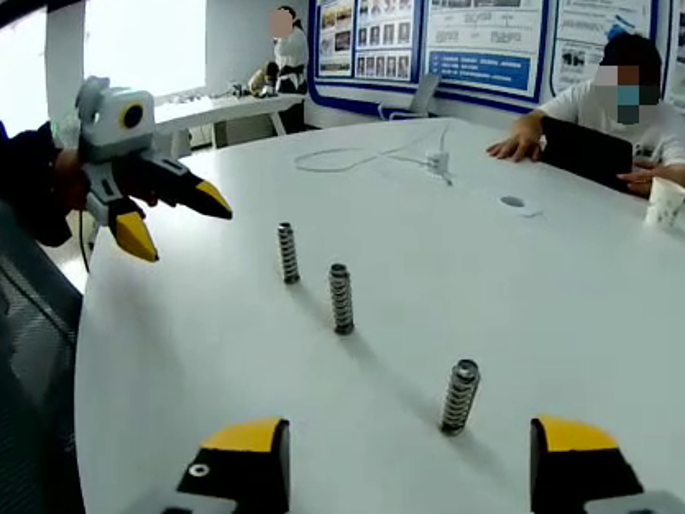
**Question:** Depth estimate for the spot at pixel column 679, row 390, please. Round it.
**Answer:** 16cm

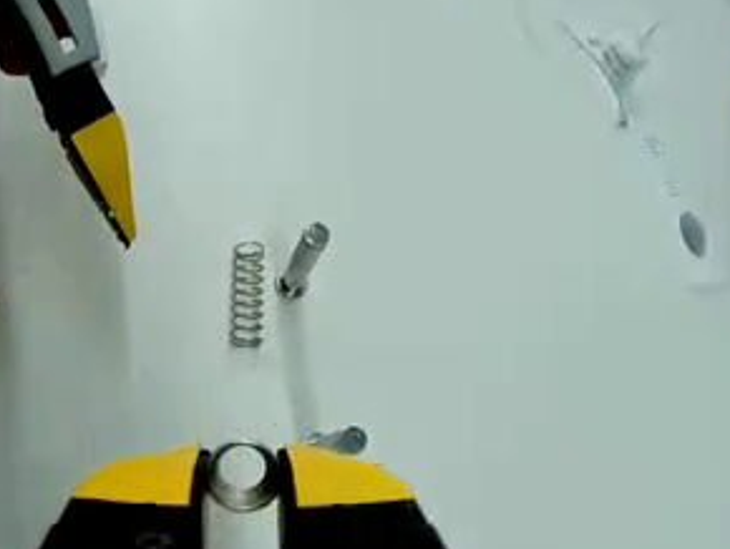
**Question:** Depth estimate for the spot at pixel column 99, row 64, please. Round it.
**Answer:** 17cm

